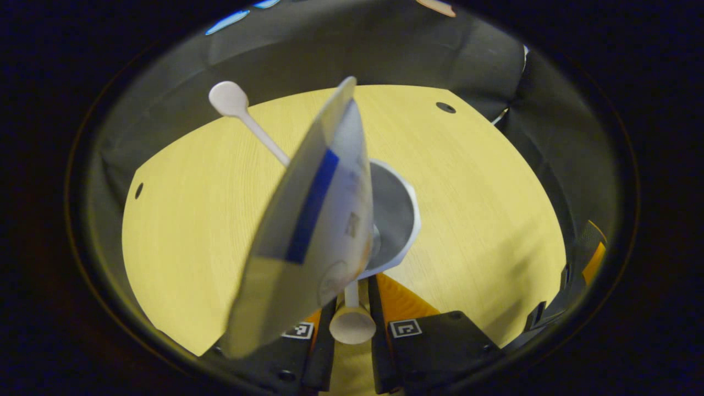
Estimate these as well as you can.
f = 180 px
Depth to the surface at (436, 224), please. 19.3 centimetres
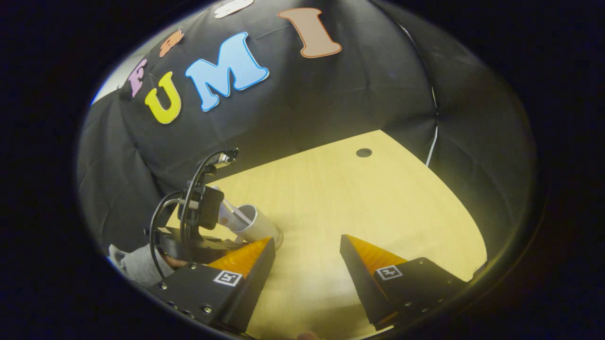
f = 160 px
Depth to the surface at (386, 106), please. 48.9 centimetres
